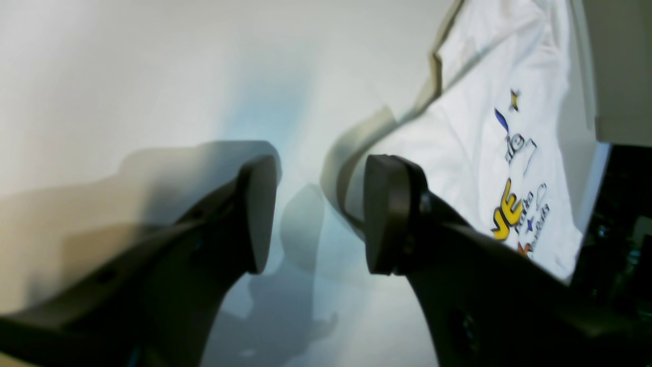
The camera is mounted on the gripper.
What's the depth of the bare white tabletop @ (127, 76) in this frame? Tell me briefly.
That's 108 mm.
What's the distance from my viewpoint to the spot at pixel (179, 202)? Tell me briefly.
Close to 120 mm.
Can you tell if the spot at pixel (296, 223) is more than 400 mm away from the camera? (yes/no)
no
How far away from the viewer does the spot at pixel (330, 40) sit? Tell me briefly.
165 mm from the camera.
